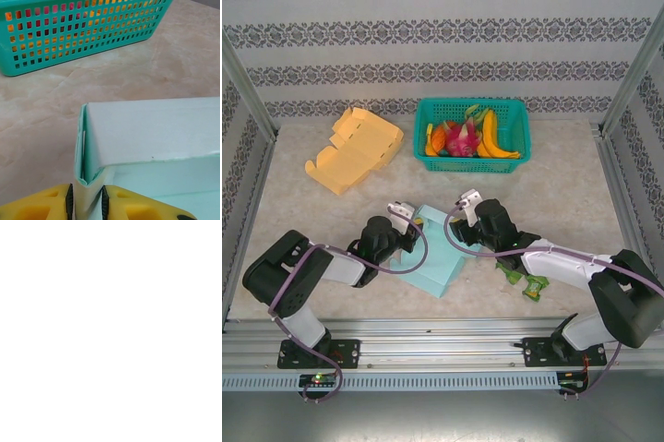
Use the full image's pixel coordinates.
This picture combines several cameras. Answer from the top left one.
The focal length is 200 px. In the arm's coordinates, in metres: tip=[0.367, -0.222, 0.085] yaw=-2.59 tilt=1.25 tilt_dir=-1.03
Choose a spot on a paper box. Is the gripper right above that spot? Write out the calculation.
Paper box: pixel (169, 131)
Where the gripper would land: (87, 194)
Error right in the picture ≈ 0.032 m
Error up in the picture ≈ 0.014 m
Picture right, in the arm's axes = (cos(yaw), sin(yaw)) = (cos(-2.59), sin(-2.59)) = (-0.852, -0.524)
Picture up, in the arm's axes = (-sin(yaw), cos(yaw)) = (0.524, -0.852)
Move = error right × picture right + error up × picture up = 0.032 × (-0.852, -0.524) + 0.014 × (0.524, -0.852) = (-0.020, -0.029) m
New position = tip + move = (0.367, -0.222) + (-0.020, -0.029) = (0.347, -0.251) m
Length of the move = √((-0.020)² + (-0.029)²) = 0.035 m
Lined up (within 0.02 m)? 0.035 ≥ 0.02, so no
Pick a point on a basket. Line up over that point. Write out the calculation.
Basket: pixel (80, 41)
Where the gripper would land: (87, 194)
Error right in the picture ≈ -0.011 m
Error up in the picture ≈ 0.244 m
Picture right, in the arm's axes = (cos(yaw), sin(yaw)) = (cos(-2.59), sin(-2.59)) = (-0.852, -0.524)
Picture up, in the arm's axes = (-sin(yaw), cos(yaw)) = (0.524, -0.852)
Move = error right × picture right + error up × picture up = -0.011 × (-0.852, -0.524) + 0.244 × (0.524, -0.852) = (0.137, -0.202) m
New position = tip + move = (0.367, -0.222) + (0.137, -0.202) = (0.504, -0.424) m
Length of the move = √(0.137² + (-0.202)²) = 0.244 m
Already lined up (within 0.02 m)? 0.244 ≥ 0.02, so no
